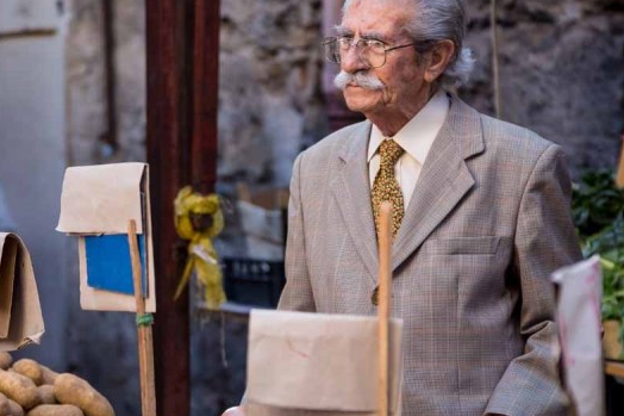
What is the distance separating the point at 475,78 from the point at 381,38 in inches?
162

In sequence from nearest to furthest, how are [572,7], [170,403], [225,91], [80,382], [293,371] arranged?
[293,371] < [80,382] < [170,403] < [572,7] < [225,91]

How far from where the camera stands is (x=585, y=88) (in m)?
6.62

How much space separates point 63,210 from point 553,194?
1120 millimetres

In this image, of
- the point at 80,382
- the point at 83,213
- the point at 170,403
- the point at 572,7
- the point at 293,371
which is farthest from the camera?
the point at 572,7

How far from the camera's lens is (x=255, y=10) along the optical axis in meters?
7.93

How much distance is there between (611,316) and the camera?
509 cm

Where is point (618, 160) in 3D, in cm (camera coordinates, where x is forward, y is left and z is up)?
(661, -149, 23)

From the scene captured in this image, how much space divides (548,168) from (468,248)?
265 mm

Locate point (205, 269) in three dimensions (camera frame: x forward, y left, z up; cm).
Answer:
(543, 43, -25)

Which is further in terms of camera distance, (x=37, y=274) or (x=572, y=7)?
(x=37, y=274)

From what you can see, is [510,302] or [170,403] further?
[170,403]

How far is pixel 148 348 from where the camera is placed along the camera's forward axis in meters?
2.57

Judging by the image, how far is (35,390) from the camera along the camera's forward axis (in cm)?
409

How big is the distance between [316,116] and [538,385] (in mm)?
4733

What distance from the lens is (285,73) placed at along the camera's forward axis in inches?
309

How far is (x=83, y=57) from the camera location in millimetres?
8865

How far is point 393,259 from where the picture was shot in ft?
10.1

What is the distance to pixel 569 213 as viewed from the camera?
10.4 feet

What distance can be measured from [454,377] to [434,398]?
0.22 ft

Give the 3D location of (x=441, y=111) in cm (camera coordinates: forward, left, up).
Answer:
(321, -31, 23)

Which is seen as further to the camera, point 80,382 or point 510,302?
point 80,382

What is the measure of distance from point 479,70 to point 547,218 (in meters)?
4.08
